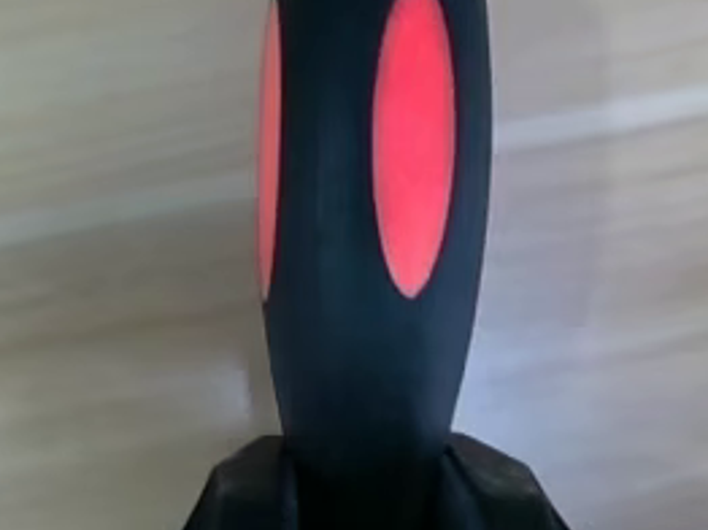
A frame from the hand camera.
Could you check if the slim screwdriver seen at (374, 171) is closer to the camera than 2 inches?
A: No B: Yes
A: No
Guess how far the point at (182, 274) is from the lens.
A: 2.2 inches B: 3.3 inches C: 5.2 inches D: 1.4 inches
C: 5.2 inches
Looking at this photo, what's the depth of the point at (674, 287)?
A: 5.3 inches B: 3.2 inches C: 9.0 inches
A: 5.3 inches
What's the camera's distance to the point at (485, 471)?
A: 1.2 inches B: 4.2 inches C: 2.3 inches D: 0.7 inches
B: 4.2 inches
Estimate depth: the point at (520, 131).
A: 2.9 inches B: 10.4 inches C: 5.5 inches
C: 5.5 inches
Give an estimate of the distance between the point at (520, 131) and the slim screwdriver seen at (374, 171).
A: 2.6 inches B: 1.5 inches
B: 1.5 inches
